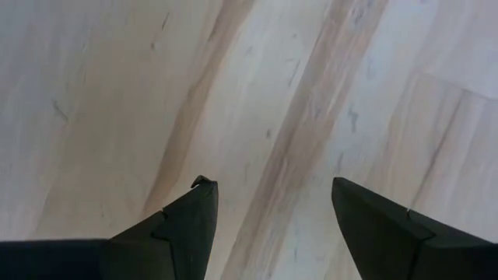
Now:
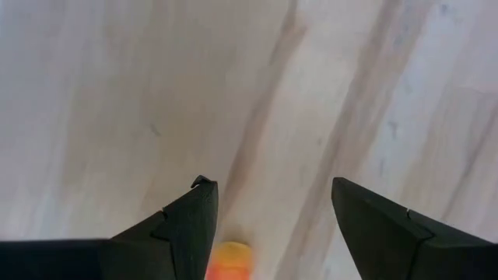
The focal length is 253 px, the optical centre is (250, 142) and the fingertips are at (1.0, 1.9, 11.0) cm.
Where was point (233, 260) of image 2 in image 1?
out of view
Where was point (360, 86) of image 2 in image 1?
[317, 69]
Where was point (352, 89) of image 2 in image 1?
[307, 72]
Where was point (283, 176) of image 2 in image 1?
[224, 173]
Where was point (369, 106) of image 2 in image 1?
[327, 92]
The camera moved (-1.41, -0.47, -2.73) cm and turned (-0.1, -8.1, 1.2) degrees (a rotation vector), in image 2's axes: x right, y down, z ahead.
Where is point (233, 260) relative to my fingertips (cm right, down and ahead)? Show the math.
In image 1: out of view, so can't triangulate
Estimated depth: about 13.8 cm
Right of the camera = (x - centre x) * depth / focal length = (233 - 250) * 13.8 / 253 = -0.9 cm
Down from the camera = (y - centre y) * depth / focal length = (260 - 142) * 13.8 / 253 = 6.4 cm
From the fingertips = (right, down, depth) - fingertips = (-0.9, 6.4, 13.8) - (1.0, 1.9, 11.0) = (-1.9, 4.5, 2.8) cm
Between the fingers? no
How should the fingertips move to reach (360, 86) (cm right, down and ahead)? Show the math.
In image 1: (317, 69)
Lens distortion: small
Without the rotation = (317, 69) rotated by (0.1, 8.1, -1.2) degrees = (355, 63)
Shift in y = 63 - 86 = -23 px
Pixels from centre = 63 - 142 = -79 px
Depth = (focal length * move down - pixels from centre * move ahead) / shift = (253 * (-0.47) - (-79) * (-2.73)) / (-23) = (-118.91 - 215.67) / (-23) = -334.58 / (-23) = 14.5 cm
Right of the camera = (x - centre x) * depth / focal length = (360 - 250) * 14.5 / 253 = 6.3 cm
Down from the camera = (y - centre y) * depth / focal length = (86 - 142) * 14.5 / 253 = -3.2 cm
From the fingertips = (right, down, depth) - fingertips = (6.3, -3.2, 14.5) - (1.0, 1.9, 11.0) = (5.3, -5.1, 3.5) cm
Between the fingers? no
